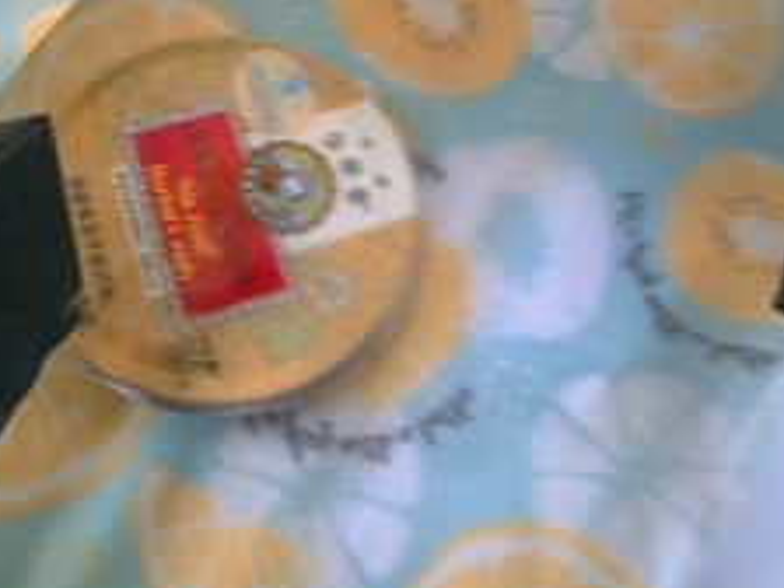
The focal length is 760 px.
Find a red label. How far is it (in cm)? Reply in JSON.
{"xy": [239, 222], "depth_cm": 13.3}
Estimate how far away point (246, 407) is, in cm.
12.5
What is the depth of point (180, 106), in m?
0.14
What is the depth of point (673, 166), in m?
0.17
